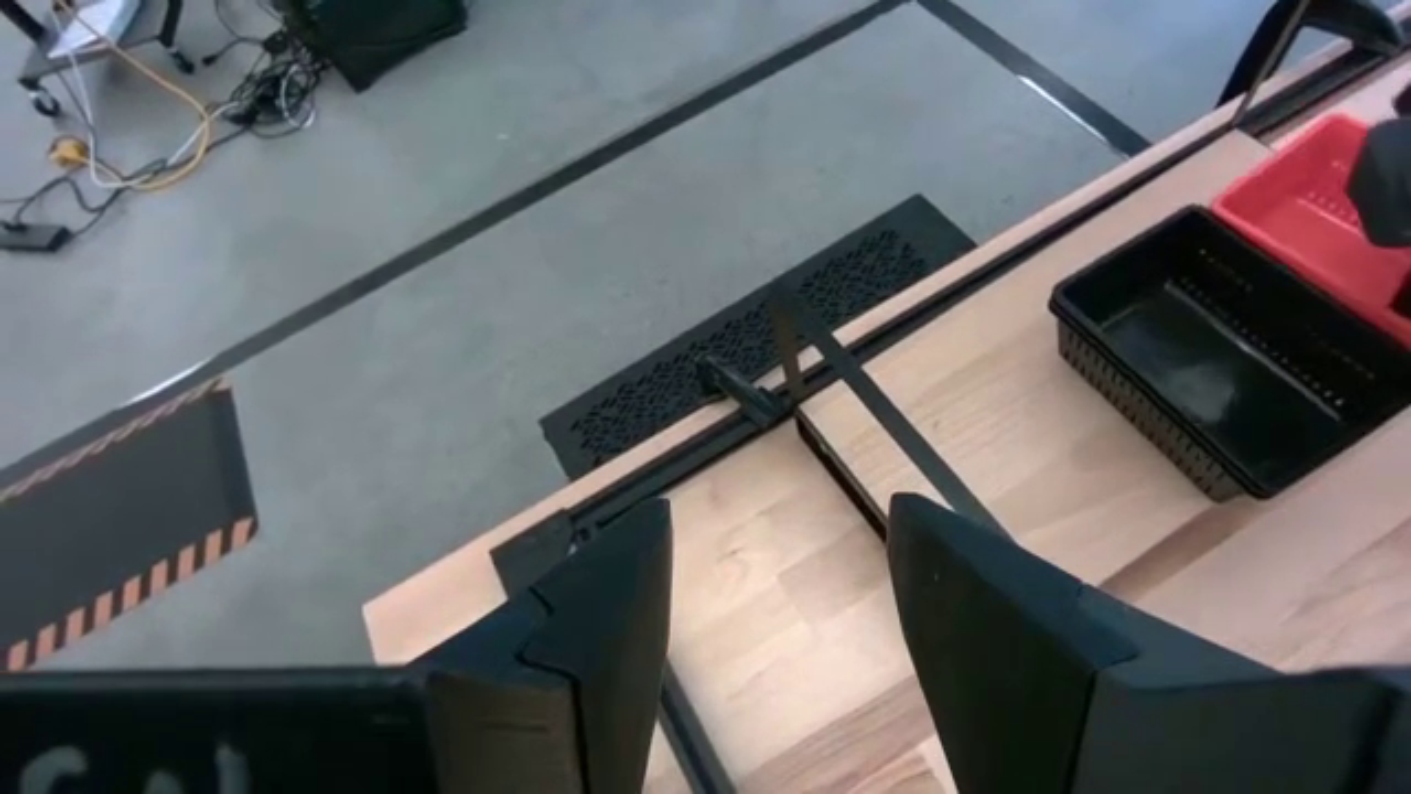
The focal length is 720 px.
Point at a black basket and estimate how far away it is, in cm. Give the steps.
Location: (1237, 365)
Endpoints: (1146, 434), (1296, 278)
Apparent size = sqrt((1296 - 1146)^2 + (434 - 278)^2) = 216 px
True size: about 12.4 cm
Distance from the camera = focal length * true size / apparent size = 720 * 12.4 / 216 = 41.3 cm
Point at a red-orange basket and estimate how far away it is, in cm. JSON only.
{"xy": [1286, 206], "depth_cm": 45.2}
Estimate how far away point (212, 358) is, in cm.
187.6
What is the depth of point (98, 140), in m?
2.468
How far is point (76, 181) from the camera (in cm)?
237.8
